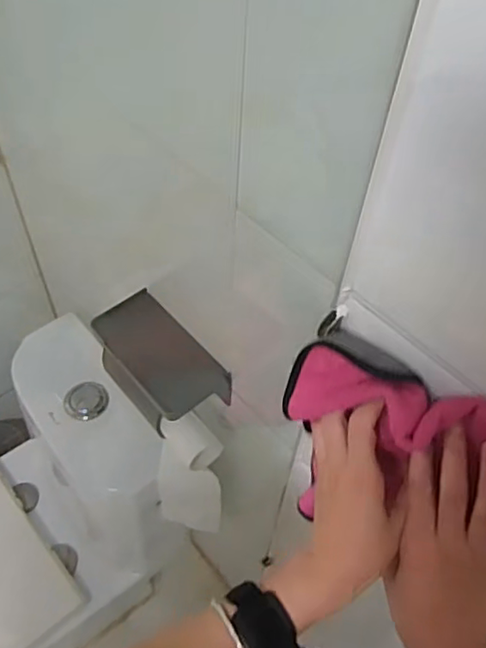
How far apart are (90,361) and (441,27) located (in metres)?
0.76

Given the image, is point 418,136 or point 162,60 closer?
point 418,136

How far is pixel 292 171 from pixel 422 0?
157 mm

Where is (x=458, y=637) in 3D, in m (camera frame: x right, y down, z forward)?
(0.151, 0.223, 0.433)

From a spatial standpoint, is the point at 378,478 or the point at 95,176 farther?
the point at 95,176

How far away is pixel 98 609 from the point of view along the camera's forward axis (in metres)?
1.05

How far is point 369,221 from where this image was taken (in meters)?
0.40

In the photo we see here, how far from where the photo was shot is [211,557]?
57.58 inches

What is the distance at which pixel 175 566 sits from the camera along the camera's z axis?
1480 mm

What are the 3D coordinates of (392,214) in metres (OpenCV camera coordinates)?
(0.093, -0.069, 0.388)

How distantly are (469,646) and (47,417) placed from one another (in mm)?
683

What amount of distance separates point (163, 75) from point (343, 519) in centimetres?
40.1

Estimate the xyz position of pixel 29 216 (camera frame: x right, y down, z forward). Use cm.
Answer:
(-41.9, -20.8, 115.1)

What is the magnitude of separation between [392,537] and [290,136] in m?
0.30

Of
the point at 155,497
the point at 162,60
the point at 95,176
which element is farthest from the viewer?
the point at 155,497

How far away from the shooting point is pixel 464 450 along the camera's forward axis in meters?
0.43

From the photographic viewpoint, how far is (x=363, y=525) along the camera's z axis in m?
0.45

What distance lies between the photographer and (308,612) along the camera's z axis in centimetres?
43.6

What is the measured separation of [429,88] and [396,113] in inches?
0.93

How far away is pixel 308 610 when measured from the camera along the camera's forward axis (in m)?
0.44

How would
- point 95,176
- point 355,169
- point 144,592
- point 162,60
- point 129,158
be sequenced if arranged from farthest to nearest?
point 144,592
point 95,176
point 129,158
point 162,60
point 355,169

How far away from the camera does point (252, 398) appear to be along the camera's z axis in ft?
2.52
